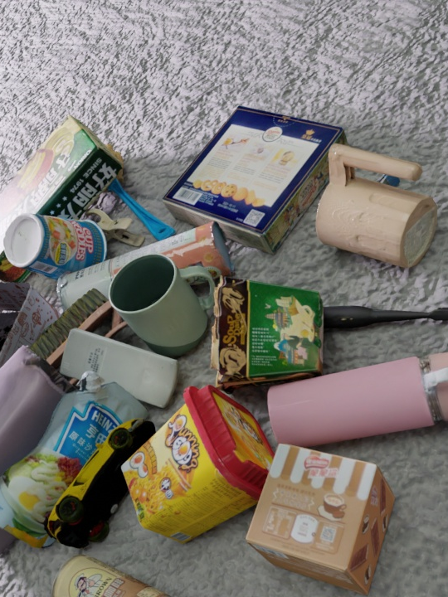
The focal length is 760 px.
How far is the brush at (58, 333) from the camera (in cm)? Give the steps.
Edge pixels: (40, 358), (108, 300)
Actual size across the line of sight ~ 10.8 cm
Apparent size = sqrt((108 - 40)**2 + (358 - 300)**2) = 89 px
Depth = focal length * actual size / apparent size = 760 * 10.8 / 89 = 92.2 cm
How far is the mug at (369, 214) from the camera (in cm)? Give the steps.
Edge pixels: (322, 195), (437, 225)
Actual size across the line of sight ~ 12.8 cm
Apparent size = sqrt((437 - 322)**2 + (225 - 195)**2) = 119 px
Depth = focal length * actual size / apparent size = 760 * 12.8 / 119 = 81.7 cm
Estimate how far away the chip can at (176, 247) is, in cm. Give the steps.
Edge pixels: (56, 284), (228, 247)
Actual size across the line of sight ~ 21.9 cm
Apparent size = sqrt((228 - 56)**2 + (284 - 247)**2) = 176 px
Depth = focal length * actual size / apparent size = 760 * 21.9 / 176 = 94.6 cm
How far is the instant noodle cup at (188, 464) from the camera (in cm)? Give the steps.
Edge pixels: (245, 407), (145, 528)
Actual size across the line of sight ~ 15.3 cm
Apparent size = sqrt((245 - 145)**2 + (528 - 407)**2) = 157 px
Depth = focal length * actual size / apparent size = 760 * 15.3 / 157 = 74.1 cm
